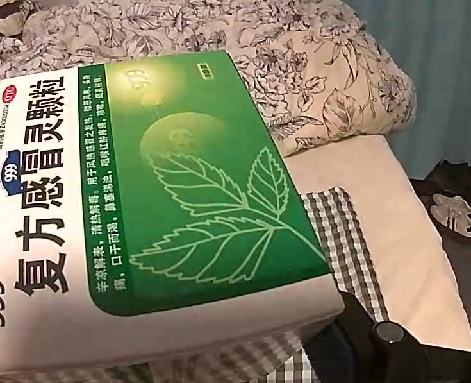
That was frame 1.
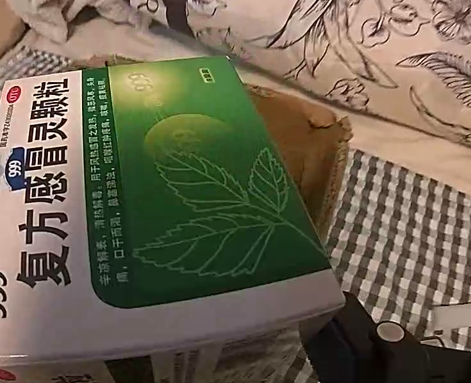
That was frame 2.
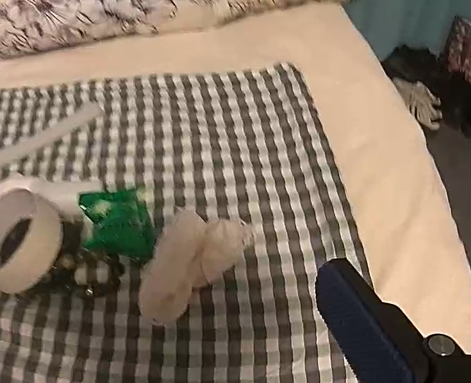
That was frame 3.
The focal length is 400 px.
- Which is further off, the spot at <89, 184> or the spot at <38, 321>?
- the spot at <89, 184>
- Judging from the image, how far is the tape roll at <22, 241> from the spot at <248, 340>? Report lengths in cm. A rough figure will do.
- roughly 18cm
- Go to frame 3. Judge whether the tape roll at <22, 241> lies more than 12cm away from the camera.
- yep
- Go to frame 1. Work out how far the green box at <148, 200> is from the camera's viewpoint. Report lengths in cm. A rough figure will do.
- roughly 8cm
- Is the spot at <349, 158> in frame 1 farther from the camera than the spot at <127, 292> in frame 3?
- yep
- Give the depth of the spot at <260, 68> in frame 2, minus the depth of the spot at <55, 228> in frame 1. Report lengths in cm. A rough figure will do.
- 41cm
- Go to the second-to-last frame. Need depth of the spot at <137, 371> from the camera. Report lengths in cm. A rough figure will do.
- roughly 8cm
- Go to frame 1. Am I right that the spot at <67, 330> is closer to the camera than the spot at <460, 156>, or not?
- yep
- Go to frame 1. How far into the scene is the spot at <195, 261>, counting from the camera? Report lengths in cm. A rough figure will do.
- roughly 8cm
